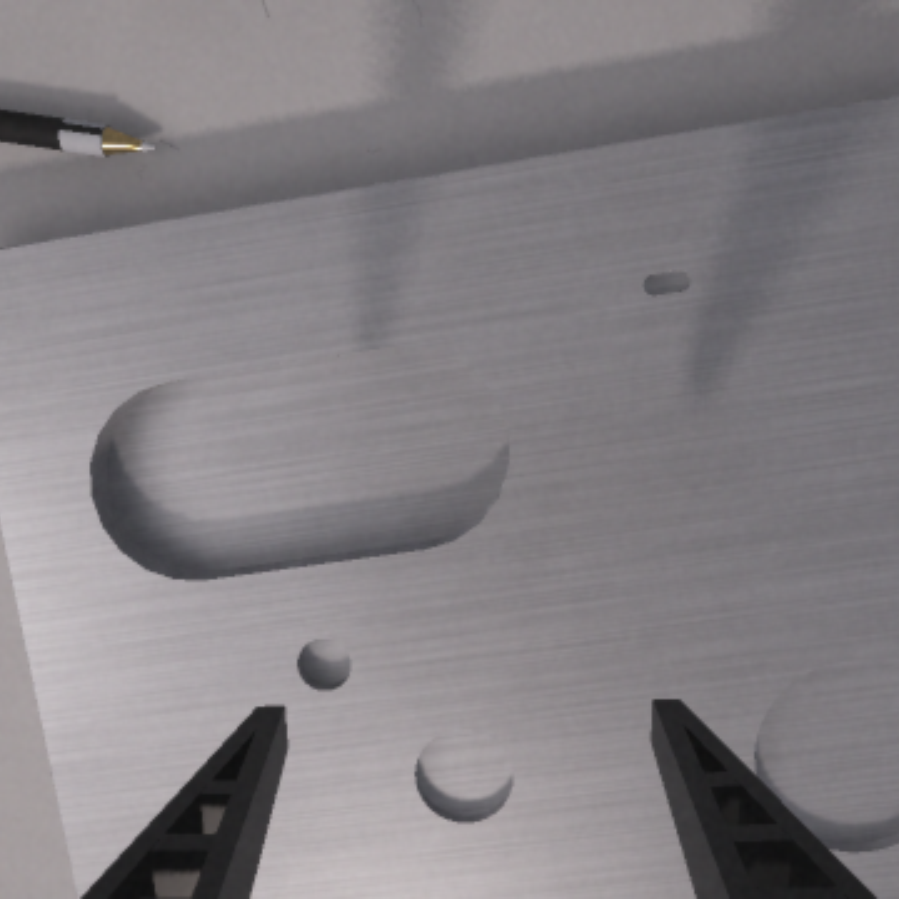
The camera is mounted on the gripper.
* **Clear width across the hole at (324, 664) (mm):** 12
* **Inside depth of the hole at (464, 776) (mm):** 3
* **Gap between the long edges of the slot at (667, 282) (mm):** 4
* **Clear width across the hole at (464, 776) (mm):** 22
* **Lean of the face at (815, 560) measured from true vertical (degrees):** 90
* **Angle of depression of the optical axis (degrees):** 82
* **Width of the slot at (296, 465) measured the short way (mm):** 45
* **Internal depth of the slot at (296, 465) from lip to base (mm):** 9
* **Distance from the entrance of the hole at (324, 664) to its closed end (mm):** 4
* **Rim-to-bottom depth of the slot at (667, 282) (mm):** 3
